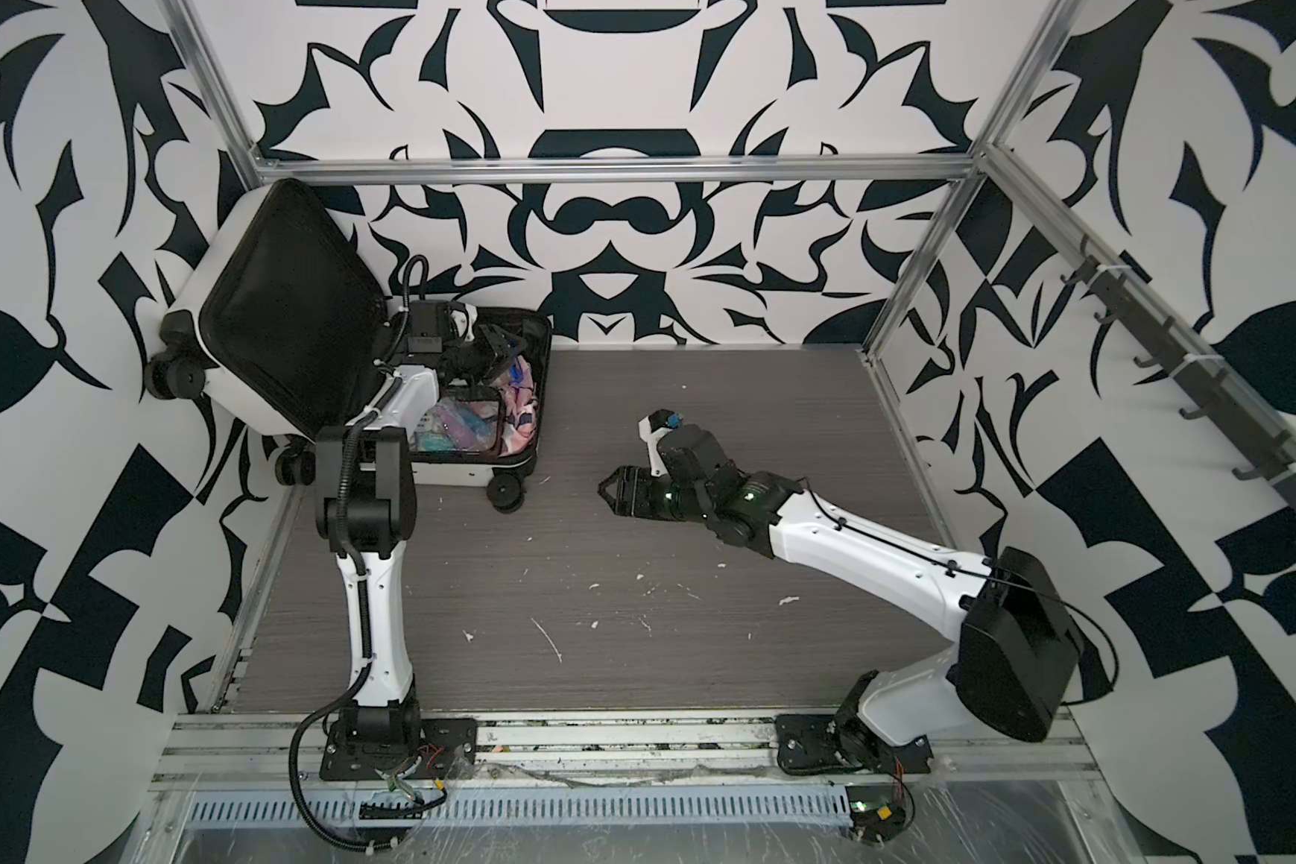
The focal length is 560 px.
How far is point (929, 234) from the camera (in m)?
1.055
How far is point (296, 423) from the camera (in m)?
0.875
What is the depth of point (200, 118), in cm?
86.1
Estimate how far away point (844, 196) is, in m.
1.041
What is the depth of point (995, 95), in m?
0.898
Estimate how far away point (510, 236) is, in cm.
107.7
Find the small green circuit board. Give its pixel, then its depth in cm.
(876, 812), 71.4 cm
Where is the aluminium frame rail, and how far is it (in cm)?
(944, 167), 97.1 cm
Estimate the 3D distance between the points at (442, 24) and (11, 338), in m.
0.654
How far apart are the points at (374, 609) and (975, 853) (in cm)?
77.5
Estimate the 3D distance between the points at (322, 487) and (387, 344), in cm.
57.3
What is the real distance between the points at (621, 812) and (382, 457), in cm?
53.7
